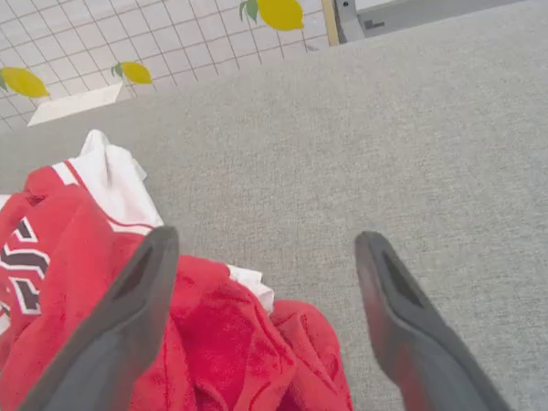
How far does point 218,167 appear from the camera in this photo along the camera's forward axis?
33.2 cm

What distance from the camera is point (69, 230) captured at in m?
0.215

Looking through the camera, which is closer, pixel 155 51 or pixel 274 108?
pixel 274 108

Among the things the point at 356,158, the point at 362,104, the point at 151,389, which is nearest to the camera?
the point at 151,389

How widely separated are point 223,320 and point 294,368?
3.5 centimetres

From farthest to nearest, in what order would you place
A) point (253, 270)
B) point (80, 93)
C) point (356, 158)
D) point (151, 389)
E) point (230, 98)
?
point (80, 93)
point (230, 98)
point (356, 158)
point (253, 270)
point (151, 389)

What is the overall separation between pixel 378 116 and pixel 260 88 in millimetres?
123

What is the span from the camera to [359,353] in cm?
21.6

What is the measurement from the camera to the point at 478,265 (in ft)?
0.761

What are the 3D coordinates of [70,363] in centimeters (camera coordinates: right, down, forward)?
(-3.2, 2.5, 6.9)

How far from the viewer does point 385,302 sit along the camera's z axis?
0.290 feet

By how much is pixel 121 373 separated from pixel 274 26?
2.983ft

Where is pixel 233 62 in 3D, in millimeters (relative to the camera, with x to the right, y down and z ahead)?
(-84, -303, 946)

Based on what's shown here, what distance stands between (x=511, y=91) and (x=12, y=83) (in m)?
1.017

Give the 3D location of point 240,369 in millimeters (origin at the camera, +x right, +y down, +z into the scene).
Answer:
(-13, 66, 182)

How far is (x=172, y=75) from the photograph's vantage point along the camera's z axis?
38.16 inches

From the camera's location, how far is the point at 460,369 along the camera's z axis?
73 millimetres

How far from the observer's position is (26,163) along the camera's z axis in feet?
1.348

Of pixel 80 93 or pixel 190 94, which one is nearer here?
pixel 190 94

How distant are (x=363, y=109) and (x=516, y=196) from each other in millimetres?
127

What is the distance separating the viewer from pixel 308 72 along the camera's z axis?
1.318 ft

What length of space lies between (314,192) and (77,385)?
23.5 cm

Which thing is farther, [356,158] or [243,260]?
[356,158]
